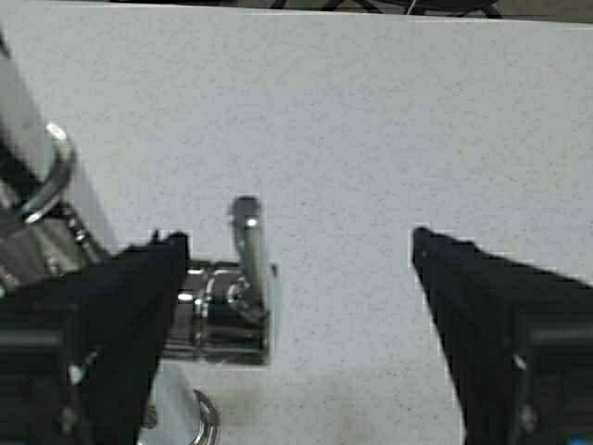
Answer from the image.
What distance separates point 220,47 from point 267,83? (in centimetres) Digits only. 7.3
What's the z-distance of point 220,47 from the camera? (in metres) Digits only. 0.594
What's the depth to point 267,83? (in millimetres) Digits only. 563
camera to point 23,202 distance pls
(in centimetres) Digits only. 15.8
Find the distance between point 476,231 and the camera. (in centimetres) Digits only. 46.7
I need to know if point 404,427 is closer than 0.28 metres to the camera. No.
